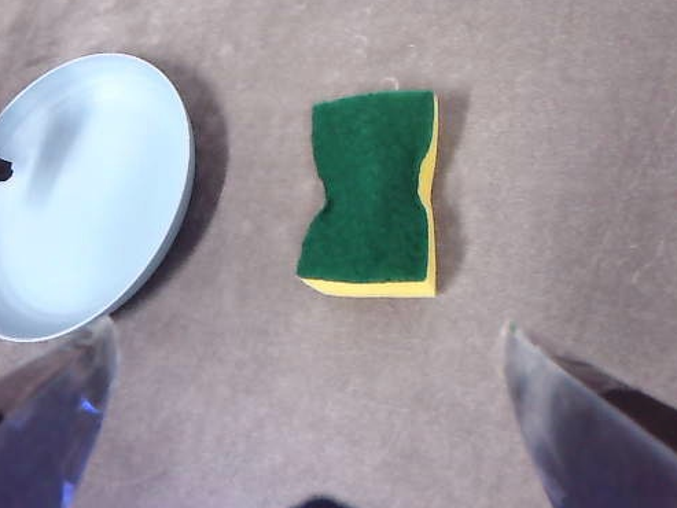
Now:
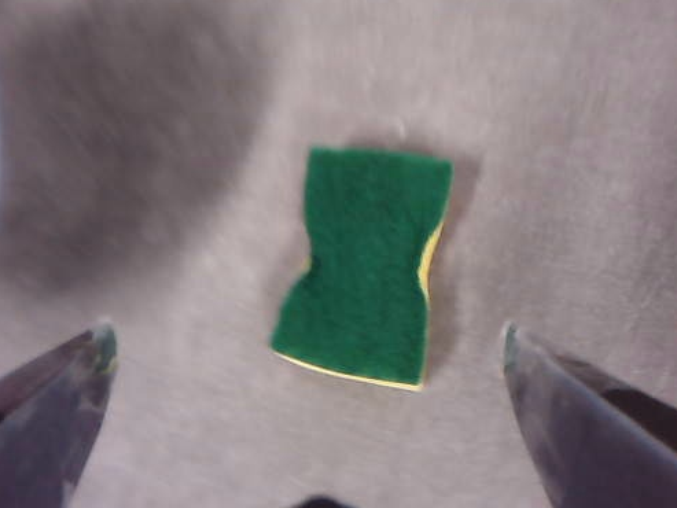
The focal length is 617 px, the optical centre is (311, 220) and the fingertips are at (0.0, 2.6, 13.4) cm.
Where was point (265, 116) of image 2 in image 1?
[280, 99]
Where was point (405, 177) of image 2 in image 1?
[394, 110]
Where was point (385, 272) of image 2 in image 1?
[385, 191]
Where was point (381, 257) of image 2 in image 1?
[380, 180]
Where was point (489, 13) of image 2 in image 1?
out of view
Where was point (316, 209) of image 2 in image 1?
[323, 154]
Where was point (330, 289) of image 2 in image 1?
[341, 215]
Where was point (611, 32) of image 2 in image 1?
out of view
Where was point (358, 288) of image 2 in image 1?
[364, 209]
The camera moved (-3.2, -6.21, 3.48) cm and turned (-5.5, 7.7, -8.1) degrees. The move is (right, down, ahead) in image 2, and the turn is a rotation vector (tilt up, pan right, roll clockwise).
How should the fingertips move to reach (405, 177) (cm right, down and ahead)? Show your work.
In image 1: (394, 110)
Lens distortion: small
With the camera's turn undone = (394, 110) rotated by (5.5, -7.7, 8.1) degrees = (331, 56)
Shift in y = 56 - 177 = -121 px
Pixels from centre = 56 - 220 = -164 px
Depth = (focal length × move down - pixels from centre × move ahead) / shift = (617 × (-6.21) - (-164) × 3.48) / (-121) = (-3831.57 - (-570.72)) / (-121) = -3260.85 / (-121) = 26.9 cm
Right of the camera = (x - centre x) × depth / focal length = (405 - 311) × 26.9 / 617 = 4.1 cm
Down from the camera = (y - centre y) × depth / focal length = (177 - 220) × 26.9 / 617 = -1.9 cm
Offset = (right, down, depth) - fingertips = (4.1, -1.9, 26.9) - (0.0, 2.6, 13.4) = (4.1, -4.5, 13.5) cm
Between the fingers? no
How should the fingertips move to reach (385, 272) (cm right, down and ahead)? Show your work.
In image 1: (385, 191)
Lens distortion: small
With the camera's turn undone = (385, 191) rotated by (5.5, -7.7, 8.1) degrees = (310, 137)
Shift in y = 137 - 272 = -135 px
Pixels from centre = 137 - 220 = -83 px
Depth = (focal length × move down - pixels from centre × move ahead) / shift = (617 × (-6.21) - (-83) × 3.48) / (-135) = (-3831.57 - (-288.84)) / (-135) = -3542.73 / (-135) = 26.2 cm
Right of the camera = (x - centre x) × depth / focal length = (385 - 311) × 26.2 / 617 = 3.1 cm
Down from the camera = (y - centre y) × depth / focal length = (272 - 220) × 26.2 / 617 = 2.2 cm
Offset = (right, down, depth) - fingertips = (3.1, 2.2, 26.2) - (0.0, 2.6, 13.4) = (3.1, -0.4, 12.8) cm
Between the fingers? no
